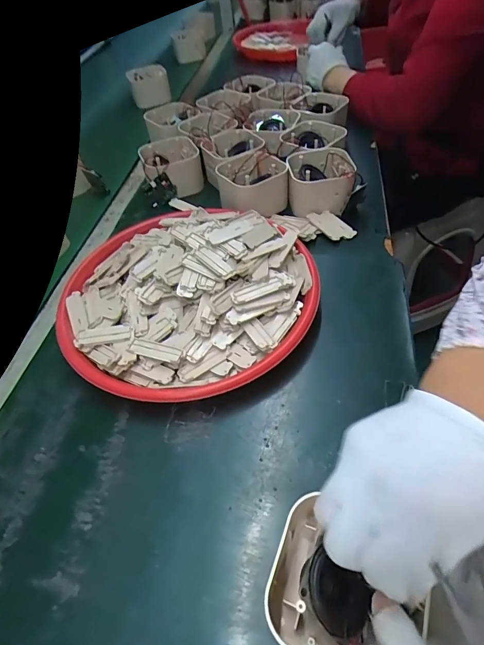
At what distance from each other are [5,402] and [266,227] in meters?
0.352

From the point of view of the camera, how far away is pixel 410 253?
97.6 centimetres

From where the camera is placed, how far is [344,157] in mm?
542

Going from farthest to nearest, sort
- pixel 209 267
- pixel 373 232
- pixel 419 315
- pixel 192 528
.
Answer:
pixel 419 315
pixel 373 232
pixel 209 267
pixel 192 528

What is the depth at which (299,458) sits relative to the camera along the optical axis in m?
0.327

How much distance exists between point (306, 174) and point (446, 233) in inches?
24.57

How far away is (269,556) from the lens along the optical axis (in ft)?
0.923

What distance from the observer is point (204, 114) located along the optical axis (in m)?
0.690

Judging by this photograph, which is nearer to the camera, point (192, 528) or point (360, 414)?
point (192, 528)

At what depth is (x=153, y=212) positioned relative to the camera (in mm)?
603

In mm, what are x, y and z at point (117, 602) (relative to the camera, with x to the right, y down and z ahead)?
(-91, 203, 271)

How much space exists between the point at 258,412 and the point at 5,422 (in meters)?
0.252

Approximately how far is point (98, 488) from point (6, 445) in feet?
0.353

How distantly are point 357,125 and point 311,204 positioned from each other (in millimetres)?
293

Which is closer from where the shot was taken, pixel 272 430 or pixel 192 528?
pixel 192 528

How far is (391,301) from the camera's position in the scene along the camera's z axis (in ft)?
1.430

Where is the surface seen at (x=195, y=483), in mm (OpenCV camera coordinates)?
(-40, 139, 323)

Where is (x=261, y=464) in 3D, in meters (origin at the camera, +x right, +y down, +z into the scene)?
(0.017, 0.124, 0.327)

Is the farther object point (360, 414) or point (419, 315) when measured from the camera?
point (419, 315)

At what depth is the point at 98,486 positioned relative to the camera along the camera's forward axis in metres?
0.329

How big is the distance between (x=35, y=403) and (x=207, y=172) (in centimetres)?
43.5

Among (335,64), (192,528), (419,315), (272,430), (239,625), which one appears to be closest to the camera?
(239,625)

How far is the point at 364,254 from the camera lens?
0.486 metres
